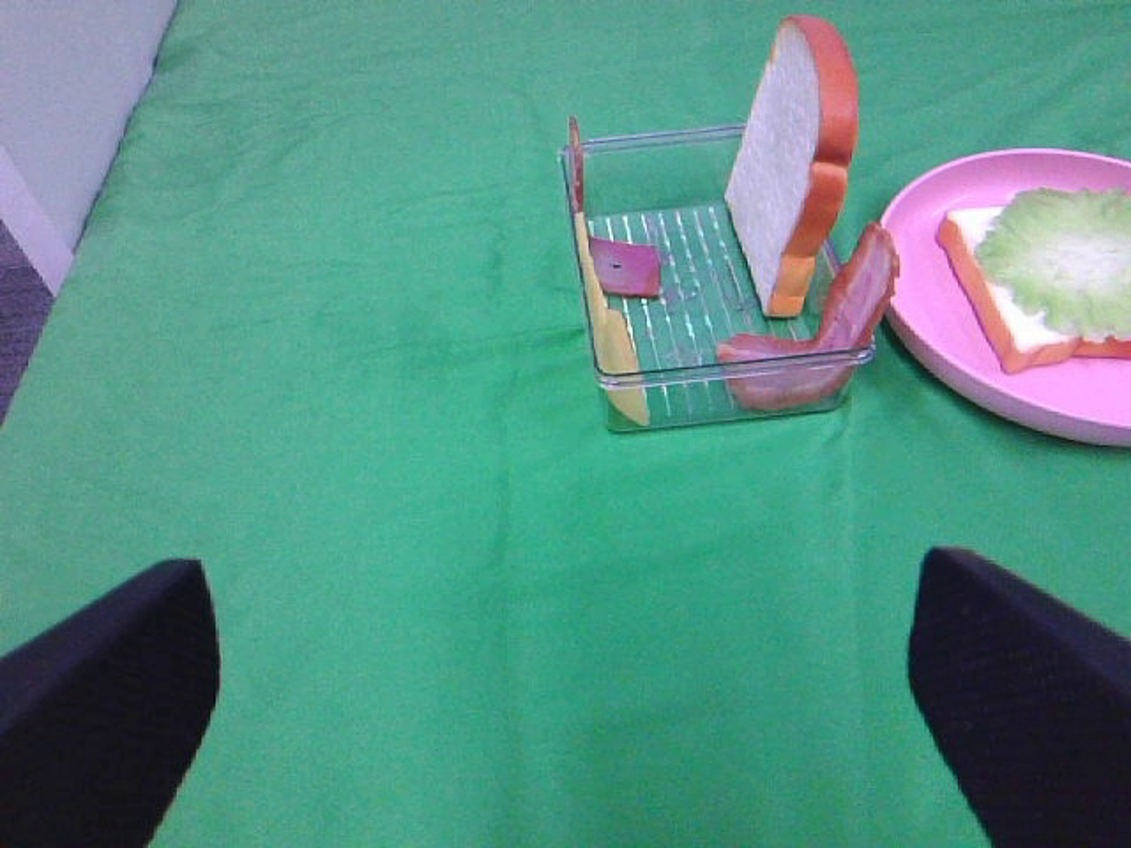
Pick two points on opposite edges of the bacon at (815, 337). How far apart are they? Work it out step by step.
Actual size: about 9.4 cm
Endpoints: (739, 399), (896, 272)
Size in pixels = sqrt((896 - 739)^2 + (399 - 272)^2) = 202 px
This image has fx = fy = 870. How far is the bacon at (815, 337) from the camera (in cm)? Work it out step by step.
Distance from the camera = focal length * actual size / size in pixels = 870 * 9.4 / 202 = 40.5 cm
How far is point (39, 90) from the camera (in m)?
0.54
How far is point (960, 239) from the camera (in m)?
0.49
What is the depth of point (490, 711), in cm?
36.0
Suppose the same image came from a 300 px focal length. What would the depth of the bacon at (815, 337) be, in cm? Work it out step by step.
Distance from the camera = focal length * actual size / size in pixels = 300 * 9.4 / 202 = 14.0 cm
